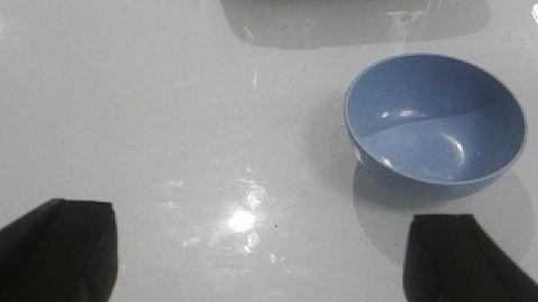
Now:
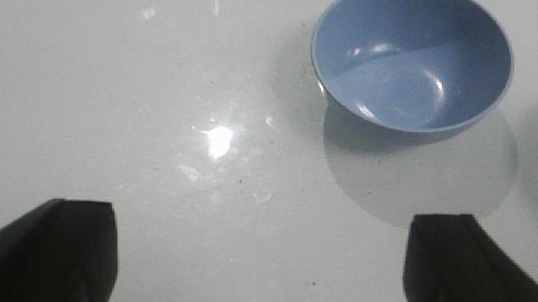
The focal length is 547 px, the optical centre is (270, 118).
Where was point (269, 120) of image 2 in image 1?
[302, 173]
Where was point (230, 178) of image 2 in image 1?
[265, 224]
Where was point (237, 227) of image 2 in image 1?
[270, 269]
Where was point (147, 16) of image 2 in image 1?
[195, 79]
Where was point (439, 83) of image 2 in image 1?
[459, 146]
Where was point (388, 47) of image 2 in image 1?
[413, 113]
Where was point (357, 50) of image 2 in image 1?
[385, 115]
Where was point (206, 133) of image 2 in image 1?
[244, 183]
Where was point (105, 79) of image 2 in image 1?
[155, 132]
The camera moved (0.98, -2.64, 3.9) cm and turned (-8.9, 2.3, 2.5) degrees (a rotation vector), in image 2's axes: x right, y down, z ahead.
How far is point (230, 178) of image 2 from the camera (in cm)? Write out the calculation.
Match in image 1: (265, 224)
Lens distortion: small
Corrected for the turn = (265, 224) rotated by (8.9, -2.3, -2.5) degrees = (246, 138)
Shift in y = 138 - 178 = -40 px
Pixels from centre = 138 - 118 = 20 px
Depth = (focal length · move down - pixels from centre · move ahead) / shift = (547 · (-2.64) - 20 · 3.9) / (-40) = (-1444.08 - 78) / (-40) = -1522.08 / (-40) = 38.1 cm
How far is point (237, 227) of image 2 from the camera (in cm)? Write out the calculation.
Match in image 1: (270, 269)
Lens distortion: small
Corrected for the turn = (270, 269) rotated by (8.9, -2.3, -2.5) degrees = (253, 181)
Shift in y = 181 - 227 = -46 px
Pixels from centre = 181 - 118 = 63 px
Depth = (focal length · move down - pixels from centre · move ahead) / shift = (547 · (-2.64) - 63 · 3.9) / (-46) = (-1444.08 - 245.7) / (-46) = -1689.78 / (-46) = 36.7 cm
